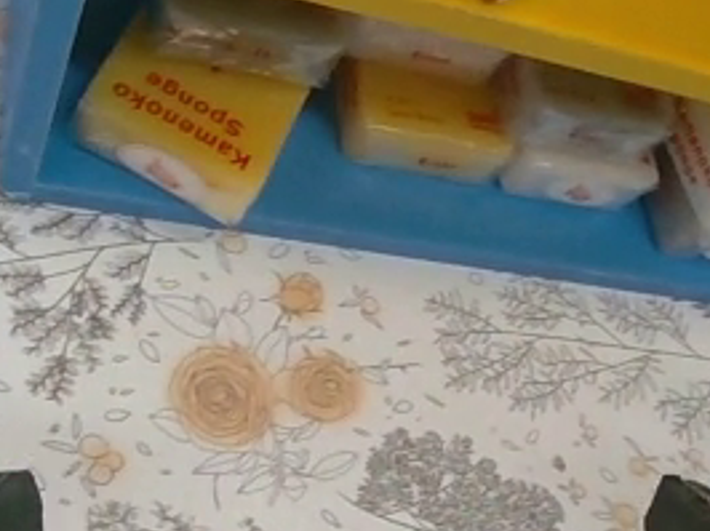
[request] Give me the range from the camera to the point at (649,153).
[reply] 47.1 cm
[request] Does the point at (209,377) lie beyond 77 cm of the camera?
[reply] no
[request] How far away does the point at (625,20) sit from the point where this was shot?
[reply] 33.8 cm
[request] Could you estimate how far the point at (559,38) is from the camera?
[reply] 32.5 cm
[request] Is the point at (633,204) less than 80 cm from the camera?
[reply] yes
